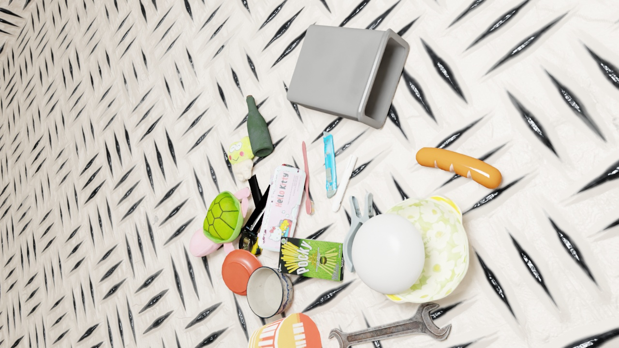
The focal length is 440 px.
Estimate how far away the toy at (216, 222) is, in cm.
115.7
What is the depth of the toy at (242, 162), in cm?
117.1
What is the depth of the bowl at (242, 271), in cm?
109.3
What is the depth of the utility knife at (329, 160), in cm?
101.4
